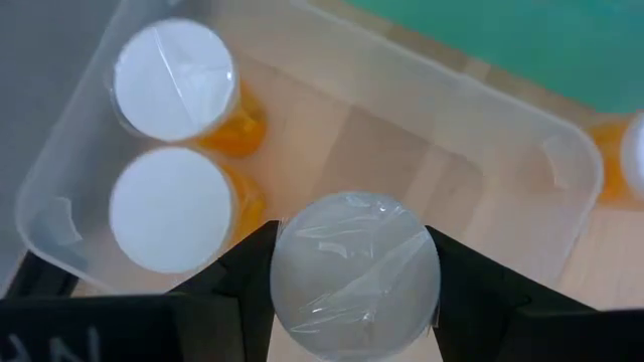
Could you estimate how far the white-capped bottle at [354, 277] is from the camera? (in cm) Digits only. Answer: 7.8
In terms of distance to the camera, which is greater: the point at [542, 64] or the point at [388, 254]? Answer: point at [542, 64]
Ranking the point at [94, 211] and the point at [411, 247] by distance from the camera, which comes out farther? Answer: point at [94, 211]
What depth would a depth sensor at the camera report for the point at [65, 29]? (in cm) Digits only. Answer: 20.0
Can you tell how far the point at [55, 193] is from the camera? (in cm) Digits only. Answer: 18.5
I'd like the distance from the camera to the point at [21, 232]. (in cm) Digits only. Answer: 18.3
